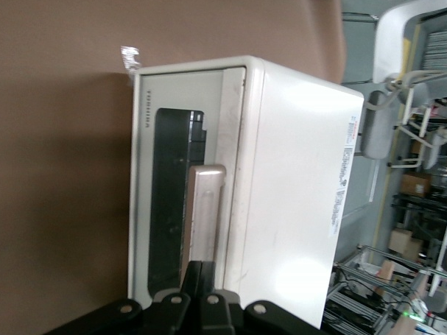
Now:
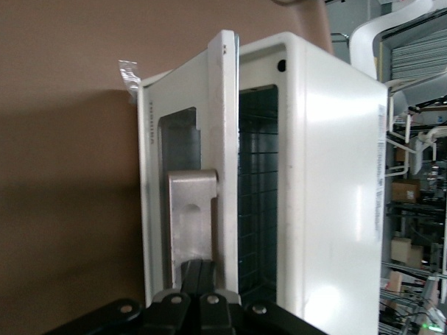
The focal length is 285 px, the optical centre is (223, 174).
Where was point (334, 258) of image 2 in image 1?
[278, 244]
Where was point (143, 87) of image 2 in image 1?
[141, 75]
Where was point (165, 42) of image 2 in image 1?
[167, 29]
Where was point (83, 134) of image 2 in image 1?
[85, 112]
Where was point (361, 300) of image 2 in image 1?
[307, 281]
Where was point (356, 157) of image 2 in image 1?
[315, 161]
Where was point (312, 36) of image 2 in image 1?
[322, 26]
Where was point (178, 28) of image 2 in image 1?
[182, 16]
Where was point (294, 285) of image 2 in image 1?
[232, 261]
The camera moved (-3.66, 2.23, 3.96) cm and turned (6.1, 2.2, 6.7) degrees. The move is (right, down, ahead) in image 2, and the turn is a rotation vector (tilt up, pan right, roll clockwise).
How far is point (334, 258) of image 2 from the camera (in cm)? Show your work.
In image 1: (278, 244)
Lens distortion: small
With the camera's turn undone = (278, 244) rotated by (-6.1, -2.2, -6.7) degrees = (278, 270)
Parallax in x = 278 - 334 = -56 px
Pixels from centre = 278 - 223 = 55 px
Depth = (focal length · move right - pixels from centre · move ahead) / parallax = (285 · (-3.66) - 55 · 3.96) / (-56) = (-1043.1 - 217.8) / (-56) = -1260.9 / (-56) = 22.5 cm
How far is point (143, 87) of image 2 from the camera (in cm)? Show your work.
In image 1: (141, 75)
Lens distortion: small
With the camera's turn undone = (141, 75) rotated by (-6.1, -2.2, -6.7) degrees = (122, 117)
Parallax in y = 117 - 87 = 30 px
Pixels from centre = 117 - 174 = -57 px
Depth = (focal length · move down - pixels from centre · move ahead) / parallax = (285 · 2.23 - (-57) · 3.96) / 30 = (635.55 - (-225.72)) / 30 = 861.27 / 30 = 28.7 cm
